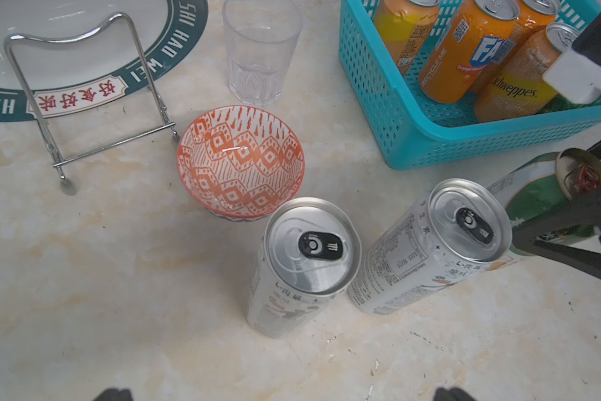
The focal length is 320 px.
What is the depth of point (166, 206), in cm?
32.0
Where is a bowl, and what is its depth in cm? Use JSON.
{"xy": [241, 154], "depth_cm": 34.0}
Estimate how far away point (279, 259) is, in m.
0.17
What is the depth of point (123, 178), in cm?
32.5
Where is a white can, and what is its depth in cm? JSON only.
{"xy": [447, 239], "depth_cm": 18.9}
